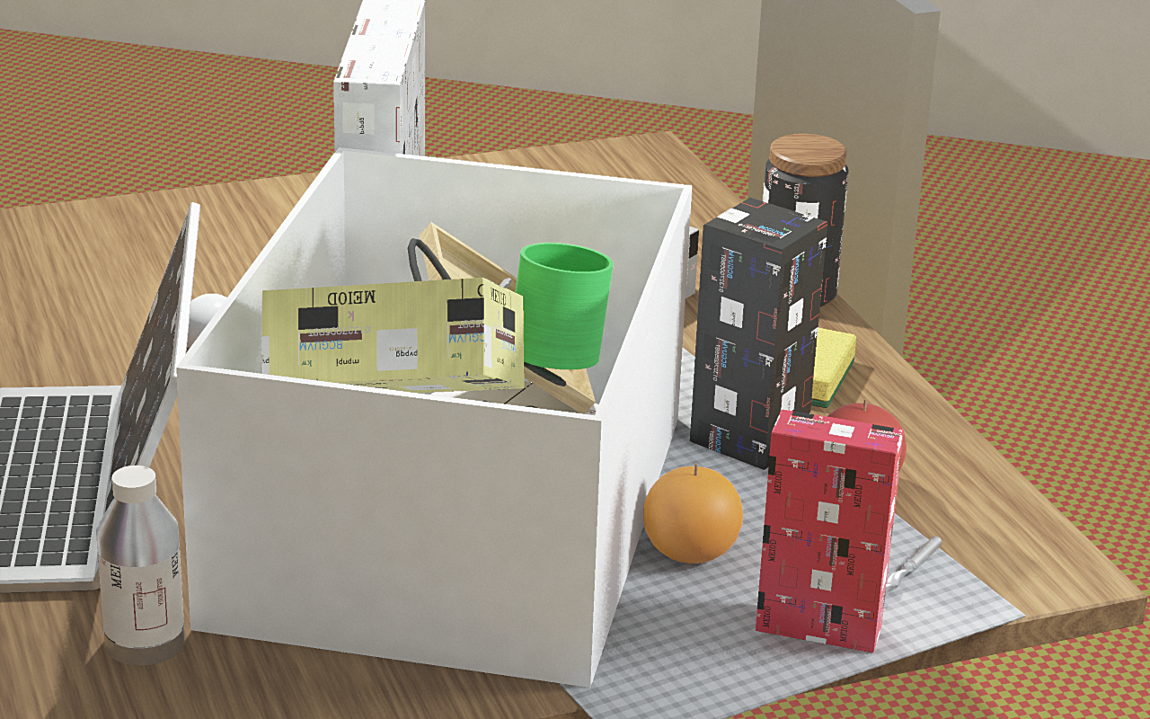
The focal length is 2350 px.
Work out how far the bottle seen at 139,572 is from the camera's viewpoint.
about 1.65 m
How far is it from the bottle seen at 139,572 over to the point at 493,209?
about 0.48 m
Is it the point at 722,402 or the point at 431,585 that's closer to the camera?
the point at 431,585
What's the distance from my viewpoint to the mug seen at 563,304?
about 1.74 m
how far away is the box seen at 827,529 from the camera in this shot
about 1.69 m
